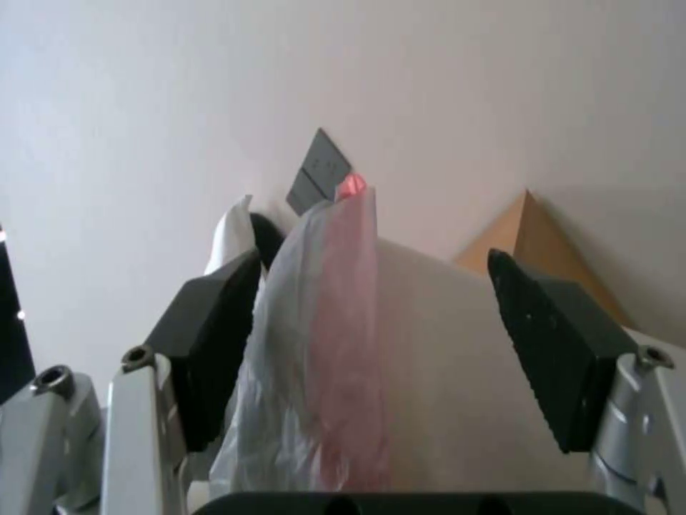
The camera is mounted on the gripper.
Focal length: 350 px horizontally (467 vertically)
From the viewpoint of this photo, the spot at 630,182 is 50 centimetres away.
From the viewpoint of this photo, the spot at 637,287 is 54 centimetres away.
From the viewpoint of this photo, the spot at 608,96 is 48 centimetres away.
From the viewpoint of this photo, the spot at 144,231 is 109 centimetres away.
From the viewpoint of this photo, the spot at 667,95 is 45 centimetres away.
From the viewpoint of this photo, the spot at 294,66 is 66 centimetres away.
